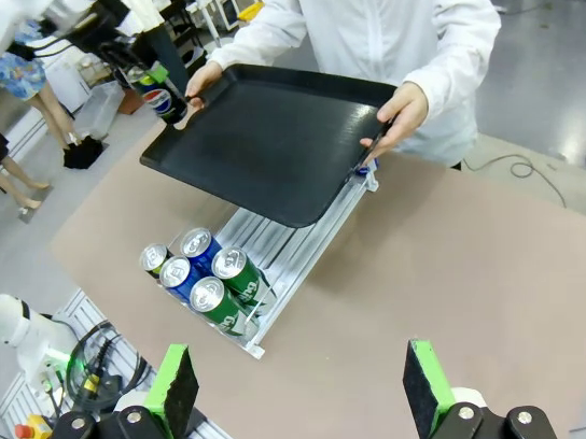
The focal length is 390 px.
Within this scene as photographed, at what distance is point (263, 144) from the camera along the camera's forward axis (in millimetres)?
621

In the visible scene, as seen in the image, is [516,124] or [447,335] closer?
[447,335]

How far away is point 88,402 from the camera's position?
2.413 ft

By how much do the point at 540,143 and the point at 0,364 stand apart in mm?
3507

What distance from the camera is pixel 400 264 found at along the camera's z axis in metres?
0.606

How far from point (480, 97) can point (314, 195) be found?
1.953 metres

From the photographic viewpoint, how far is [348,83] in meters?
0.613

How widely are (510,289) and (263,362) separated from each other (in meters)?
0.396

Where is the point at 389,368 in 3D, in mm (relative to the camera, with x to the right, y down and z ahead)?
(136, 212, 515)

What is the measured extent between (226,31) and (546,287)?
3578mm

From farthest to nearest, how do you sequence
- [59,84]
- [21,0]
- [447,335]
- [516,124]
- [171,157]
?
[59,84] → [516,124] → [171,157] → [447,335] → [21,0]

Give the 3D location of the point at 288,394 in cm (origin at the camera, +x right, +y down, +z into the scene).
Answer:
(-0.9, 25.7, 53.6)

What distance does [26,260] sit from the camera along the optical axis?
2410 millimetres

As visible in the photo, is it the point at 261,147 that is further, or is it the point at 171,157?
the point at 171,157

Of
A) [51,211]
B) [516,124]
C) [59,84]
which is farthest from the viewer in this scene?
[59,84]

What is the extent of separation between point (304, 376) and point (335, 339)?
2.86 inches

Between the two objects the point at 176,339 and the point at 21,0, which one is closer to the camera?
the point at 21,0

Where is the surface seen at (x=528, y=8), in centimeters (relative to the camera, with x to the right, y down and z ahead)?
(198.1, -182.8, 254.5)

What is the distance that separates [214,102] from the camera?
0.744 metres

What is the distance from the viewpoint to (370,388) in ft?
1.660

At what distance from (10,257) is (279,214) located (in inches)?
119.23

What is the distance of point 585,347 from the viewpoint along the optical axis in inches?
16.90

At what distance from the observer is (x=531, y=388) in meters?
0.428
